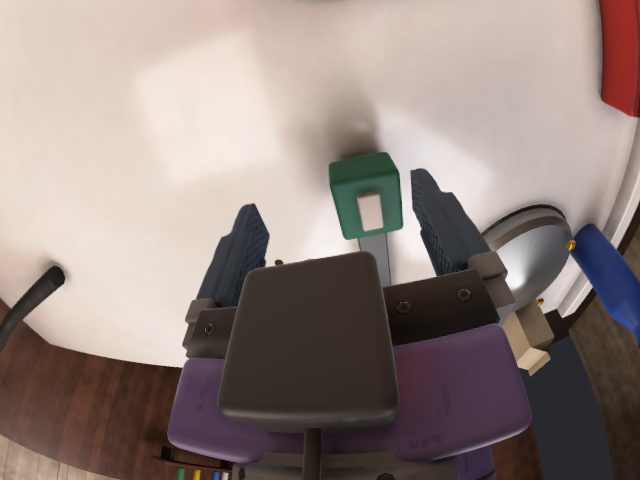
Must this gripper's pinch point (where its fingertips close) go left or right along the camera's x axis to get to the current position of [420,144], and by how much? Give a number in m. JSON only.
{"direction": "right", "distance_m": 0.078}

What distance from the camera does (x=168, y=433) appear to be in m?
0.050

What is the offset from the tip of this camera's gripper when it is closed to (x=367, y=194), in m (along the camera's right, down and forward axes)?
(0.023, -0.009, 0.017)

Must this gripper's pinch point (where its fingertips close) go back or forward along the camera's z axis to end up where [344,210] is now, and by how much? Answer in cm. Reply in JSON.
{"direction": "forward", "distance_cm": 3.0}

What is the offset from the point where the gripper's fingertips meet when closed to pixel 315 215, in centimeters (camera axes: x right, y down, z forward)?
(-1.4, -0.2, 9.8)

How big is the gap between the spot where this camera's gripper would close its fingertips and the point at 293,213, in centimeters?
10.3

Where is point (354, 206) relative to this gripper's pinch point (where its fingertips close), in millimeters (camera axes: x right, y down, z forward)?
(16, -2, 28)

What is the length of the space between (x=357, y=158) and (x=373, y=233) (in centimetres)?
6.0

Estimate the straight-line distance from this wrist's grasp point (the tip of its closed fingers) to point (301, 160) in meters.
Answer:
0.080

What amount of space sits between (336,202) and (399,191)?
46mm

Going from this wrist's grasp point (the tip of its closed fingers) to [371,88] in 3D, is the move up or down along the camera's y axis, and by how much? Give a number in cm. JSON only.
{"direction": "up", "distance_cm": 9.5}

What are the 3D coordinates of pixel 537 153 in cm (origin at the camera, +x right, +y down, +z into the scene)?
(23.2, -9.2, 19.6)

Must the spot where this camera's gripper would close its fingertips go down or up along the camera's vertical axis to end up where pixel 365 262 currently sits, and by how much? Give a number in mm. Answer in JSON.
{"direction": "down", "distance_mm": 27}

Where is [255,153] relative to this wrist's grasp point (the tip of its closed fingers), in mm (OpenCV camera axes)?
(-65, -53, 54)

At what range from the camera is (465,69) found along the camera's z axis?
6.10 inches

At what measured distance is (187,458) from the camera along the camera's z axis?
4.996 feet

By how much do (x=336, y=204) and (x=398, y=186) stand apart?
4.6cm

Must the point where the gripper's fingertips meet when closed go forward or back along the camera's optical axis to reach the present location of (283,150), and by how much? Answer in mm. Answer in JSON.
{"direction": "forward", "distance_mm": 53}

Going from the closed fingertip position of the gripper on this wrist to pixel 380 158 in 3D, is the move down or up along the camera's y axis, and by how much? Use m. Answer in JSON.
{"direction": "up", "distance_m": 0.039}

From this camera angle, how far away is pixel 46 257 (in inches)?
11.97
